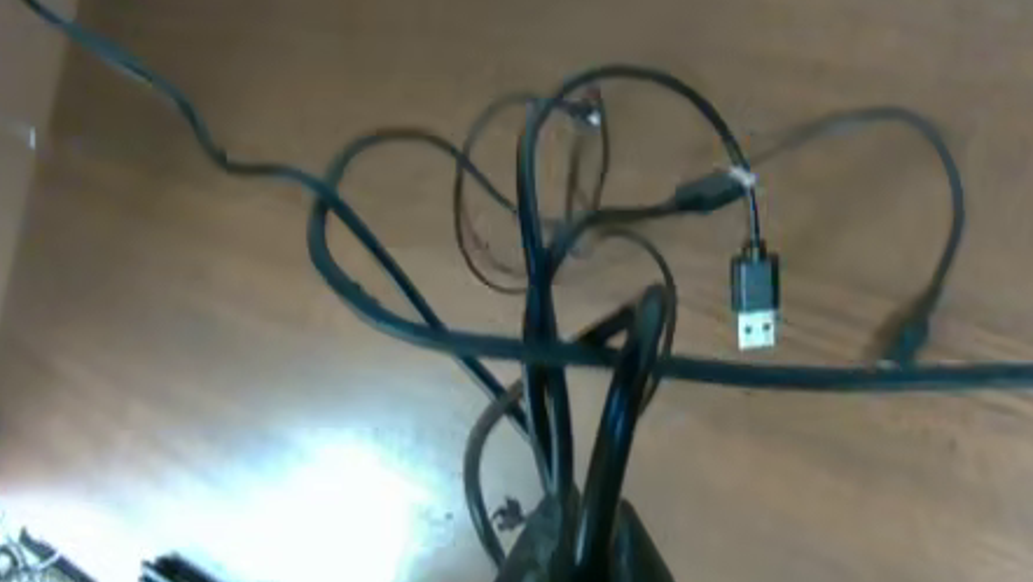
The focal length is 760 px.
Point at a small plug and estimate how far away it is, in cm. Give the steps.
Pixel: (753, 265)
Edge pixels: (756, 244), (756, 349)
Size in pixels = 349 − 244 = 105 px
Actual size ≈ 6.1 cm
Depth = focal length × actual size / size in pixels = 760 × 6.1 / 105 = 44.2 cm
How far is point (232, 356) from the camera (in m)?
0.640
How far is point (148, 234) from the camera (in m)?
0.715
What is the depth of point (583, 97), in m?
0.510
